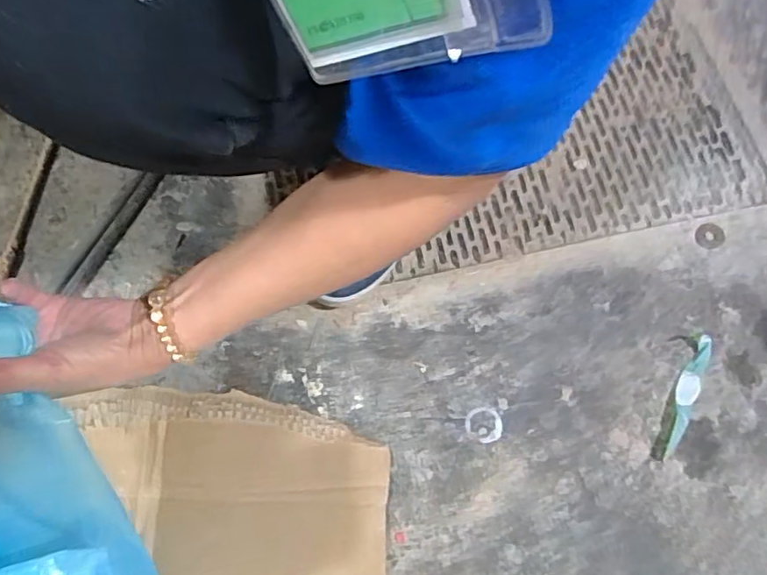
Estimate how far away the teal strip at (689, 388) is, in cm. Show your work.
Endpoints: (708, 335), (662, 458)
Real size ≈ 10.8 cm
Size in pixels = √((708 - 662)² + (458 - 335)²) = 131 px
Focal length ≈ 570 px
Depth = focal length × real size / size in pixels = 570 × 10.8 / 131 = 47.0 cm
